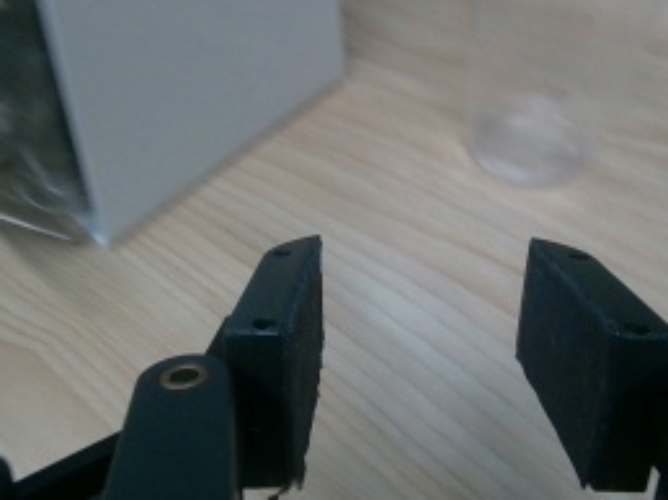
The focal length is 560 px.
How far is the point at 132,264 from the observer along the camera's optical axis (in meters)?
0.198

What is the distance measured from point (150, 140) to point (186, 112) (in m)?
0.016

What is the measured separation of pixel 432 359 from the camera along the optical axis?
16.6 cm

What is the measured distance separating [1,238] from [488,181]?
0.181 m

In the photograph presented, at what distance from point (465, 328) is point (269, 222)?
0.261 feet

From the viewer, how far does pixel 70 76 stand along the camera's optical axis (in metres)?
0.161

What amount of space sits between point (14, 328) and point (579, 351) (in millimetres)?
175

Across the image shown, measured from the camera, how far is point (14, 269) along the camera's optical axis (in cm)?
20.1

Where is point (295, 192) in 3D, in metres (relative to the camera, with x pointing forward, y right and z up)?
(0.213, -0.014, 0.022)

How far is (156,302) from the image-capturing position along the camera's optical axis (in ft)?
0.614

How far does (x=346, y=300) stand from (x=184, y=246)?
0.063 meters

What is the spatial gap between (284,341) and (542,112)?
139 millimetres

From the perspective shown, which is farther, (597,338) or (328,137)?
(328,137)

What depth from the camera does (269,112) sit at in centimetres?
22.6

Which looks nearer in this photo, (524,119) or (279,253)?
(279,253)

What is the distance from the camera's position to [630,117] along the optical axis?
0.736ft

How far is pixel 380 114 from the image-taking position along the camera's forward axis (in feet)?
0.779

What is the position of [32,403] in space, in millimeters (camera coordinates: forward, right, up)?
(169, -89, -45)

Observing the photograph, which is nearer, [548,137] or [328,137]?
[548,137]

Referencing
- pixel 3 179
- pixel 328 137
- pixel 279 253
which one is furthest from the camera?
pixel 328 137

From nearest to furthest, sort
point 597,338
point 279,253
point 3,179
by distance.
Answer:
point 597,338 → point 279,253 → point 3,179

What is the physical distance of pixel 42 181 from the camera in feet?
0.597

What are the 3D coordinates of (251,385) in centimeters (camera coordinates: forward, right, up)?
(7.4, -1.1, -1.8)
